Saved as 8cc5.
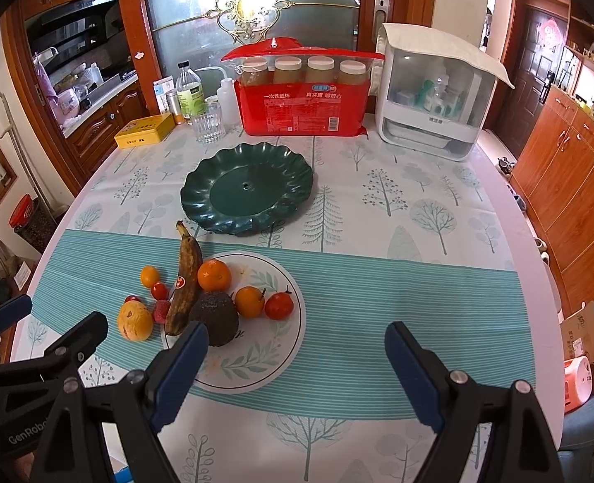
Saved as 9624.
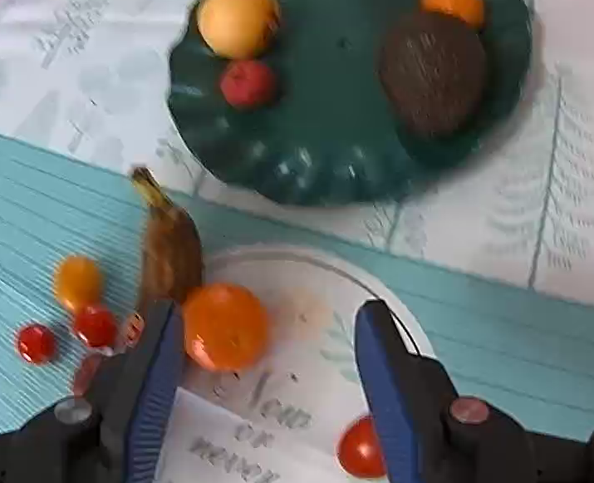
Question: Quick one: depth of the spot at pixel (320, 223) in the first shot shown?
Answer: roughly 41.3 centimeters

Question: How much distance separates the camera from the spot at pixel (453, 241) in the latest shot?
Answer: roughly 26.6 centimeters

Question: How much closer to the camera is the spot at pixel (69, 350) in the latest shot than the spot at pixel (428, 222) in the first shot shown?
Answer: 10.2 centimeters

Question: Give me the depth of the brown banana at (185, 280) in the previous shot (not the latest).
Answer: roughly 31.6 centimeters

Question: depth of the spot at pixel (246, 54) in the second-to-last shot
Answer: roughly 41.1 centimeters

